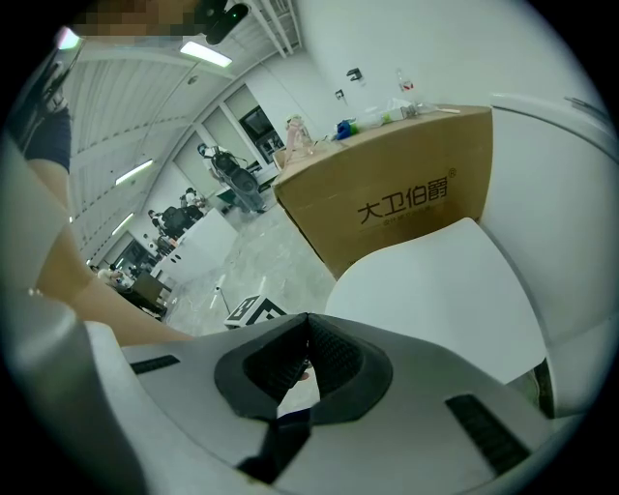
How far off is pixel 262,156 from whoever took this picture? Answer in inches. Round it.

Close to 138 in.

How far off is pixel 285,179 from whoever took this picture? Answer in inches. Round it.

Close to 16 in.

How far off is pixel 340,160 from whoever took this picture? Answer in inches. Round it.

Close to 15 in.

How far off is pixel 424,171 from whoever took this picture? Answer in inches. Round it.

Close to 14 in.

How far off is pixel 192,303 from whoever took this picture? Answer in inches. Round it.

Close to 59 in.

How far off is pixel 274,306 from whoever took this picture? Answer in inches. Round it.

Close to 8 in.

